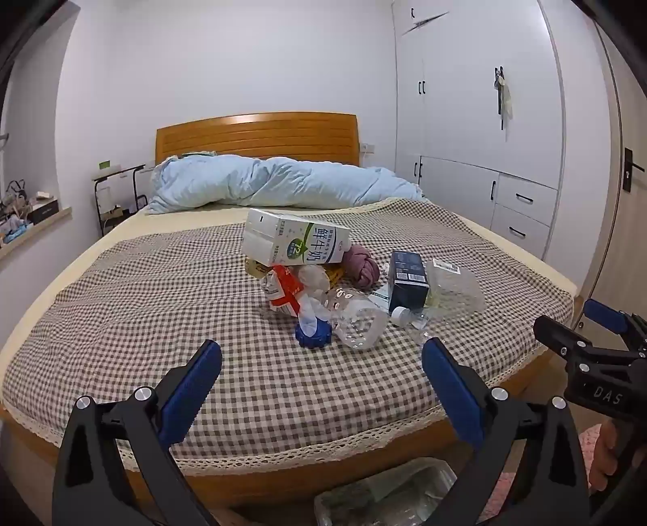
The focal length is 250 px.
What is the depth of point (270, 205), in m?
1.088
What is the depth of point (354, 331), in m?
0.325
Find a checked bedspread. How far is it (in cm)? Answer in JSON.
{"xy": [142, 308], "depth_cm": 41.4}
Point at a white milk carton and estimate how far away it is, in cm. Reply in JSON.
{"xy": [295, 243], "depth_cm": 37.7}
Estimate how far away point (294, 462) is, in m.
0.224
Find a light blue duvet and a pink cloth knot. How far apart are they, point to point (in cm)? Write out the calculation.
Light blue duvet: pixel (275, 182), depth: about 102.5 cm
Pink cloth knot: pixel (362, 265), depth: about 49.1 cm
Gap in the image plane: about 47.4 cm
Depth gap = 102.5 - 49.1 = 53.4 cm
Distance = sqrt(gap in the image plane^2 + depth gap^2) = sqrt(47.4^2 + 53.4^2) = 71.4 cm
